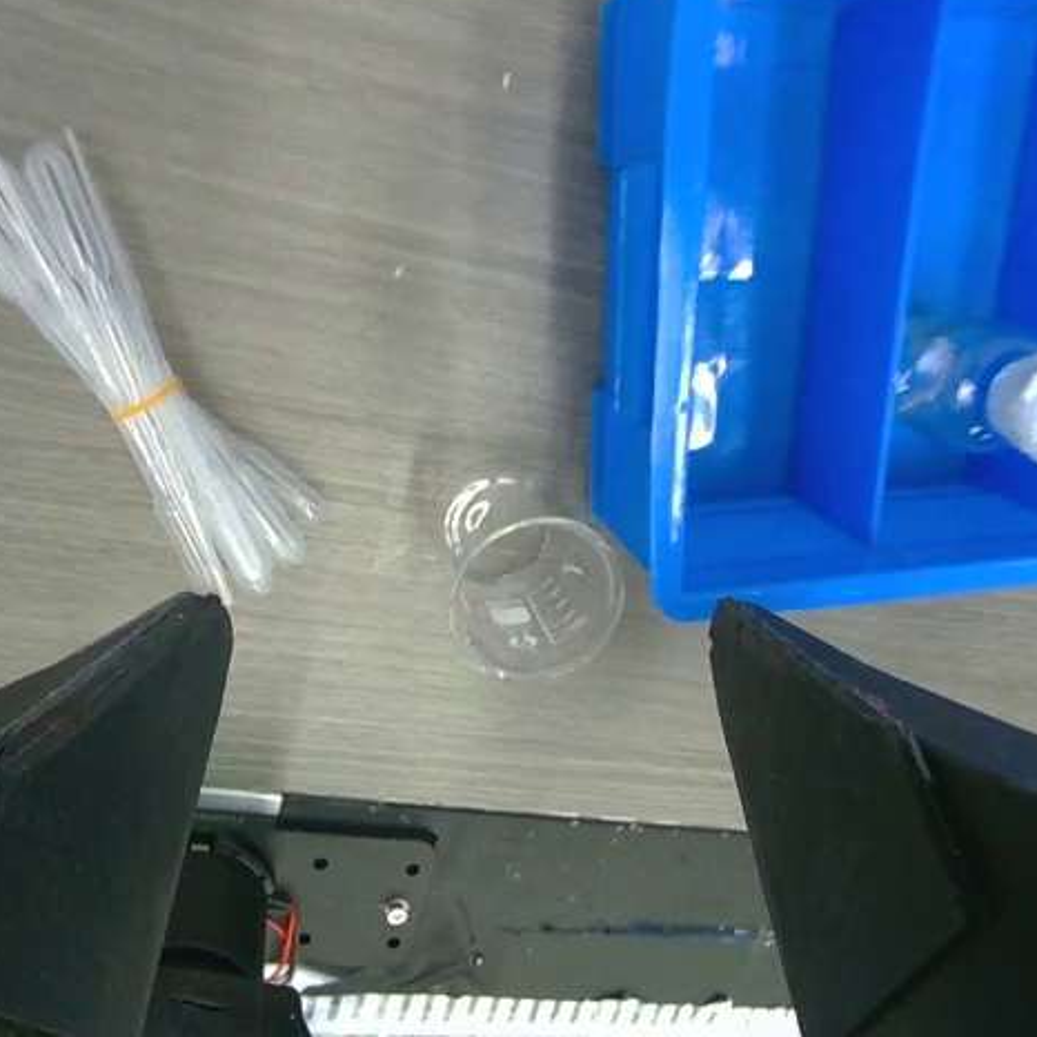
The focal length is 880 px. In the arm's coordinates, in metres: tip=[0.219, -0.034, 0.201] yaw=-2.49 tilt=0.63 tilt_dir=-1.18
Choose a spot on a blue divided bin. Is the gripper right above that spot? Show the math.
Blue divided bin: at (844, 147)
Going straight down, the gripper lands at: (378, 425)
Error right in the picture ≈ 0.162 m
Error up in the picture ≈ 0.098 m
Picture right, in the arm's axes = (cos(yaw), sin(yaw)) = (cos(-2.49), sin(-2.49)) = (-0.795, -0.606)
Picture up, in the arm's axes = (-sin(yaw), cos(yaw)) = (0.606, -0.795)
Move = error right × picture right + error up × picture up = 0.162 × (-0.795, -0.606) + 0.098 × (0.606, -0.795) = (-0.069, -0.176) m
New position = tip + move = (0.219, -0.034) + (-0.069, -0.176) = (0.150, -0.210) m
Distance to move = √((-0.069)² + (-0.176)²) = 0.189 m
Lined up (within 0.02 m)? 0.189 ≥ 0.02, so no
